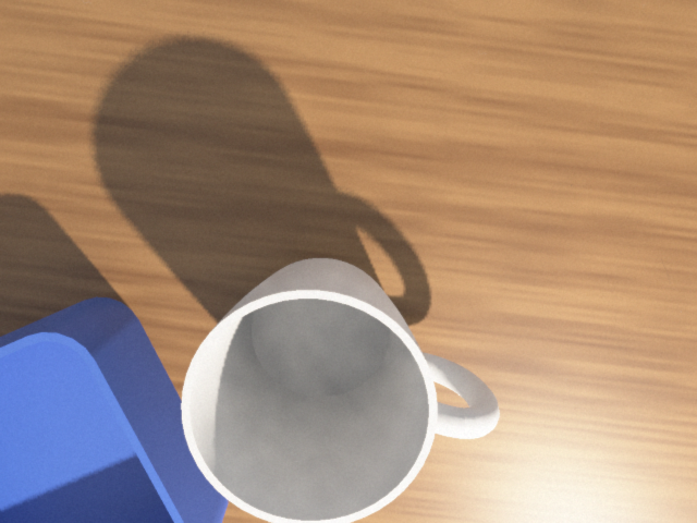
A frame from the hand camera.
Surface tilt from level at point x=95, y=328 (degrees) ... 90 degrees
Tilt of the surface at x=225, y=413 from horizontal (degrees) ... 86 degrees
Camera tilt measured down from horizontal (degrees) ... 78 degrees
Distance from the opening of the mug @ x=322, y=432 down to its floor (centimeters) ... 7.7cm
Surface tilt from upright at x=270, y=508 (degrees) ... 3 degrees
